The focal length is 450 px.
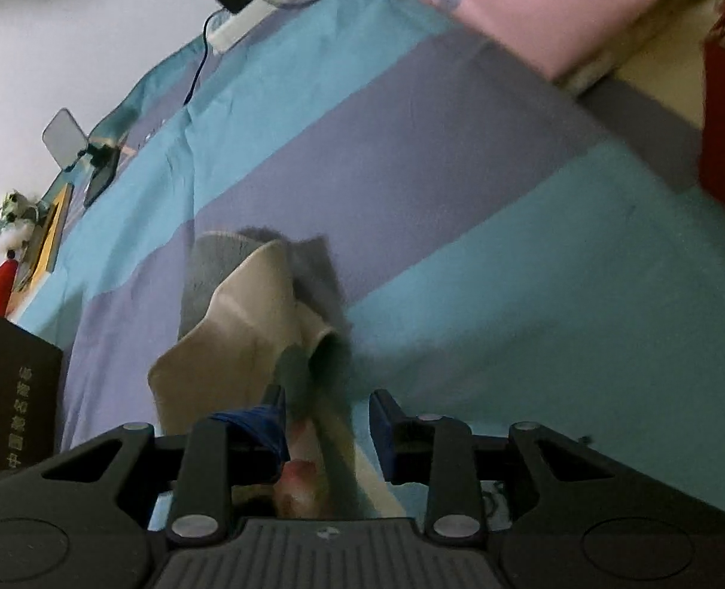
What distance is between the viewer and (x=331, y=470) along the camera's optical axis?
16.8 centimetres

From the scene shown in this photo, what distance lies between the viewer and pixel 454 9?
14.60 inches

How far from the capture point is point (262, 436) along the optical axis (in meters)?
0.10

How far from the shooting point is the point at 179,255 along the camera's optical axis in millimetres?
308

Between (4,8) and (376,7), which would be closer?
(376,7)

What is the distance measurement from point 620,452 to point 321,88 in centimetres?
30.5

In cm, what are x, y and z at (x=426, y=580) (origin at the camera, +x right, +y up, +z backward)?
(0.9, -3.8, -5.0)

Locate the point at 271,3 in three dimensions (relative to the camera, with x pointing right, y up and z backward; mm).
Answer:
(-107, 361, -458)

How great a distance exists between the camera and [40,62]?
478 millimetres

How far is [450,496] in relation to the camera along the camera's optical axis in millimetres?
69

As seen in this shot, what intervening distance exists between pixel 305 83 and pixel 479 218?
22.0 cm

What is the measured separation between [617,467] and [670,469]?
0.193 ft

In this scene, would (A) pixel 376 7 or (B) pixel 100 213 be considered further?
(B) pixel 100 213

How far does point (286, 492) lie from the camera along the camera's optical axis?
150mm

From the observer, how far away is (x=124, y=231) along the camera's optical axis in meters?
0.38

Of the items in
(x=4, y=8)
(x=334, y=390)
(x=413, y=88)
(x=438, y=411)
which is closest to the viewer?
(x=438, y=411)

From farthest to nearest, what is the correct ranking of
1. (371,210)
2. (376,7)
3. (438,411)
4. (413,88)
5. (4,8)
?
(4,8)
(376,7)
(413,88)
(371,210)
(438,411)

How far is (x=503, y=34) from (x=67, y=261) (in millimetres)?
554

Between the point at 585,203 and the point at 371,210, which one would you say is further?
the point at 371,210

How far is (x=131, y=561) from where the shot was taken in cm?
4.7

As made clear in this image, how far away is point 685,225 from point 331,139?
212mm

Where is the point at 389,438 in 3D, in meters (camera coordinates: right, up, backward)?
(0.007, -0.035, -0.104)

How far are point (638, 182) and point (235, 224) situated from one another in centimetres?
23.8
